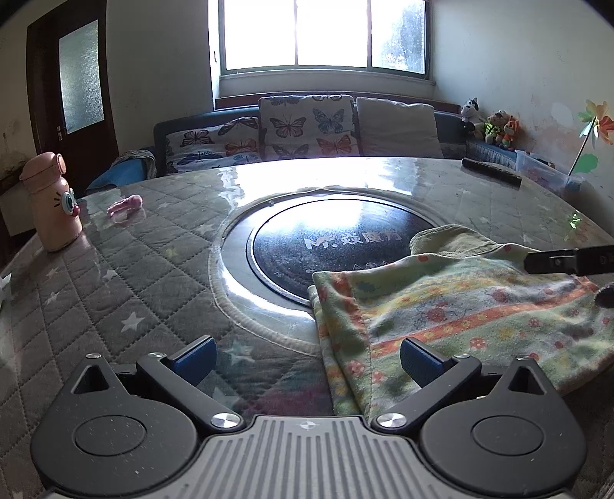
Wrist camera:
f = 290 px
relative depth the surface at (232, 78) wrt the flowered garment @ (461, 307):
178.1 cm.
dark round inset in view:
Yes.
